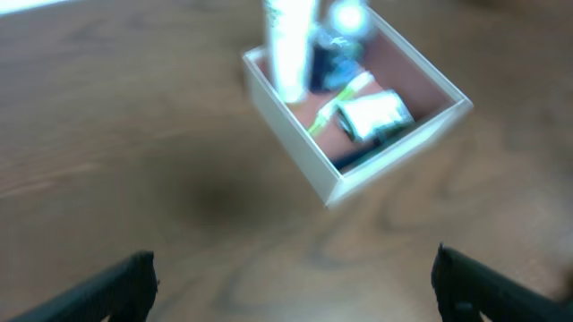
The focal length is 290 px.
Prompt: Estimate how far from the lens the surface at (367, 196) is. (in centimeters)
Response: 37.1

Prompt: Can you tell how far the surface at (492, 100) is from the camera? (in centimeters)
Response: 44.9

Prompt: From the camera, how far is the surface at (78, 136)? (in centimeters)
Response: 39.1

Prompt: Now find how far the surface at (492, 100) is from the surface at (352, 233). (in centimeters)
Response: 31.9

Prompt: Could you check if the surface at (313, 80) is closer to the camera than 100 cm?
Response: Yes

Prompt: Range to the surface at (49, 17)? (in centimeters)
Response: 48.3

